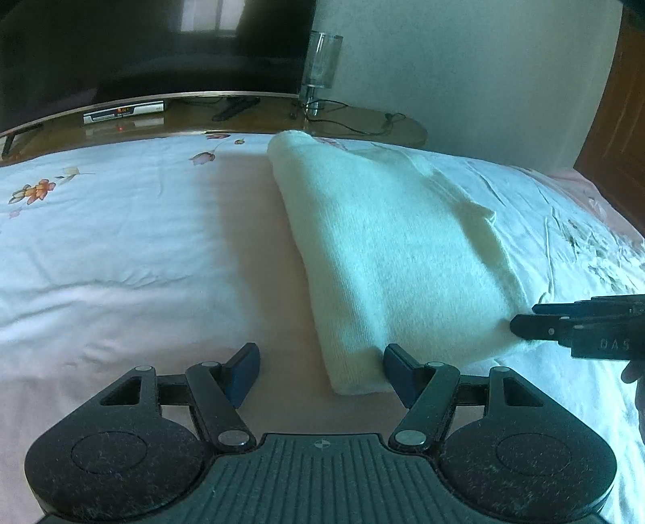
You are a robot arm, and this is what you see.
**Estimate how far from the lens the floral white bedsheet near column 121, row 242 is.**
19.7 centimetres or so.

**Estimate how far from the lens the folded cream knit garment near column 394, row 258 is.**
18.8 centimetres or so.

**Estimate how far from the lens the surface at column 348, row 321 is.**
14.9 centimetres or so.

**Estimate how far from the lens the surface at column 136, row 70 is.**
56.7 centimetres or so.

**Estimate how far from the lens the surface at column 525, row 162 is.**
130.8 centimetres or so.

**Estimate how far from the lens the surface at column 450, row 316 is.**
17.3 centimetres or so.

